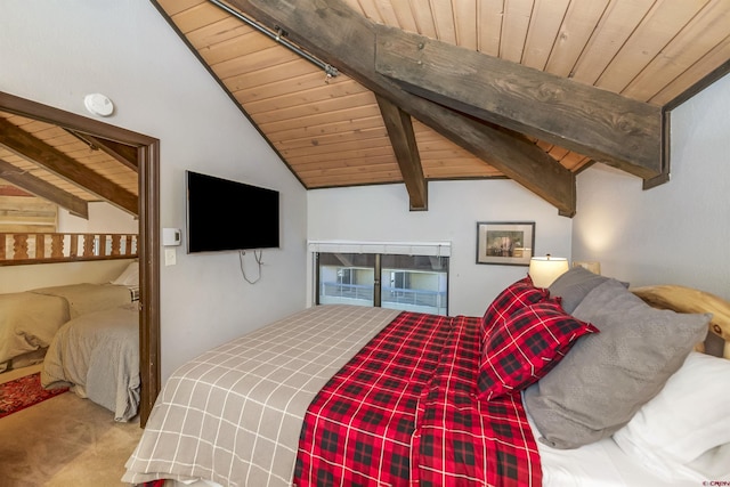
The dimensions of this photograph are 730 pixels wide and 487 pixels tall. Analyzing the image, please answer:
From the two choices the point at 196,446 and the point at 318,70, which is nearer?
the point at 196,446

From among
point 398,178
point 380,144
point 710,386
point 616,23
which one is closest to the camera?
point 710,386

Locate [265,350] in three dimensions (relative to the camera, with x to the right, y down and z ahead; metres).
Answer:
(-0.55, 0.59, 1.64)

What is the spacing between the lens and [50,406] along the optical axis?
219 centimetres

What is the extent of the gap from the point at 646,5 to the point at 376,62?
1.19 m

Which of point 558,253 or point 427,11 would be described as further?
point 558,253

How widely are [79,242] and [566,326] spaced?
507cm

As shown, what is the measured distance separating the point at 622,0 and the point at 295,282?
11.6ft

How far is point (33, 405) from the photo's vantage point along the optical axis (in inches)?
86.4

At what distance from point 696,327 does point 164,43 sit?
3.19 m

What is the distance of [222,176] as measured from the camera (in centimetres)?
261

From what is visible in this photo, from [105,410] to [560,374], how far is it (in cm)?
295

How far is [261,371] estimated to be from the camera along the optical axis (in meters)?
1.39

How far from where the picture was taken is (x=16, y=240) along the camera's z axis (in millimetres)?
3188

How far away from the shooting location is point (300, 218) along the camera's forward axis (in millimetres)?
3861

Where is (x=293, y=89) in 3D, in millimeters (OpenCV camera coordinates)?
(-596, -1287, 2473)

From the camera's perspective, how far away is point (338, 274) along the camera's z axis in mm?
4086

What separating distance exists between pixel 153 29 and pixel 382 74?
1.67m

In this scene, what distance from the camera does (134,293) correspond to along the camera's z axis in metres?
3.57

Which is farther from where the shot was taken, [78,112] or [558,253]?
[558,253]

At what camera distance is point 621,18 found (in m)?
1.14

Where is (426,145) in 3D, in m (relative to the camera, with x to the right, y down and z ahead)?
(0.60, -0.96, 2.90)

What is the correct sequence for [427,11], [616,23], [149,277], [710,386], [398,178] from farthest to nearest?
[398,178]
[149,277]
[427,11]
[616,23]
[710,386]
